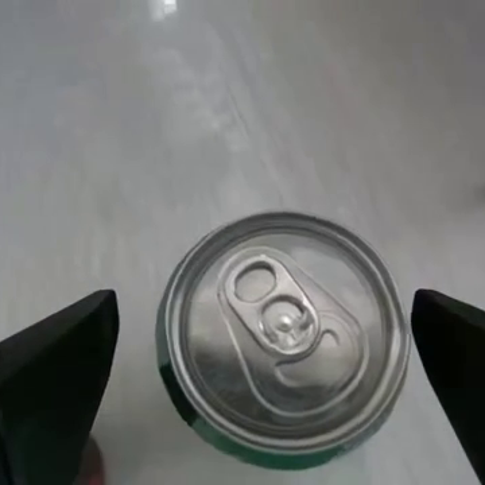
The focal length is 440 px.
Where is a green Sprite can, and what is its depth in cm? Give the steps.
Pixel: (284, 330)
Edge pixels: (163, 381), (399, 302)
Size in pixels = √((399 - 163)² + (381 - 302)²) = 249 px
Real size ≈ 5.7 cm
Distance = focal length · real size / size in pixels = 440 · 5.7 / 249 = 10.1 cm
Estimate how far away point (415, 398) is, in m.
0.210
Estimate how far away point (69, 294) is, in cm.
23.2
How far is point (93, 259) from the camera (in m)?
0.238
